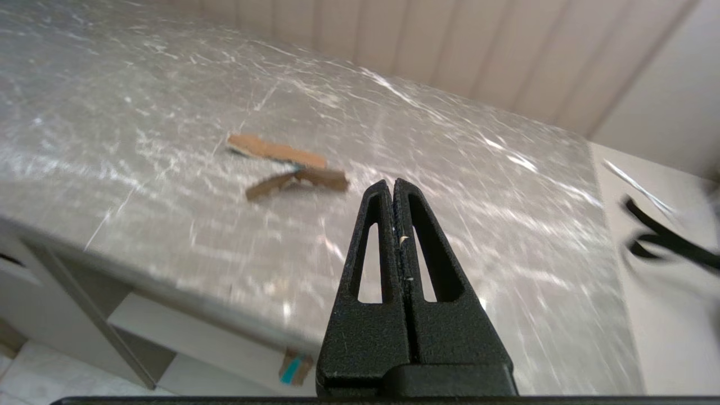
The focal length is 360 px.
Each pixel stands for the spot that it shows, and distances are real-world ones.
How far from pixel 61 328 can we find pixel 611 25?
4.007 ft

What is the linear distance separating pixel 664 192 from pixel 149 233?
72.9cm

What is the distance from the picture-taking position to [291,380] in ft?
2.272

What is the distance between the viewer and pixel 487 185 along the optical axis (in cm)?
51.1

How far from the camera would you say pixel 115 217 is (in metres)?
0.380

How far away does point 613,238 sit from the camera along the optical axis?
481 mm

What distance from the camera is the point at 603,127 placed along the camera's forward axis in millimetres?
619

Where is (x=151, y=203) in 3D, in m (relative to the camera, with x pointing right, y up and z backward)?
(-0.230, 0.001, -0.399)

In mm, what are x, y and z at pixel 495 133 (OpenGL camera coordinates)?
(223, 120, -607)

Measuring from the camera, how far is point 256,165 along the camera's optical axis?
0.465 m

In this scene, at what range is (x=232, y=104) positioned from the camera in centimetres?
54.7

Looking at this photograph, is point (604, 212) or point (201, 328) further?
point (201, 328)

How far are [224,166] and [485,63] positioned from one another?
0.452m

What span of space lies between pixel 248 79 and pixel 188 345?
1.701 feet

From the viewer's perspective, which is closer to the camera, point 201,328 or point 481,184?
point 481,184

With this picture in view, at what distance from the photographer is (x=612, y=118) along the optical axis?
603mm

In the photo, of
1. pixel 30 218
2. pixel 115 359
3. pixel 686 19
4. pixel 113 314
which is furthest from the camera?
pixel 115 359

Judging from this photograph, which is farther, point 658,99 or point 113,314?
point 113,314

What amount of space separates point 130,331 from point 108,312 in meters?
0.054

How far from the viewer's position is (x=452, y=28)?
0.592 m

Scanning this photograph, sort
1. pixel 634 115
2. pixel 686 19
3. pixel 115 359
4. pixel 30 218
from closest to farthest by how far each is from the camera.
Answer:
pixel 30 218, pixel 686 19, pixel 634 115, pixel 115 359

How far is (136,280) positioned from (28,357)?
42.43 inches

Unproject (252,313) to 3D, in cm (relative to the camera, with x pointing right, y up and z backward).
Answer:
(-9.9, -9.8, -33.3)
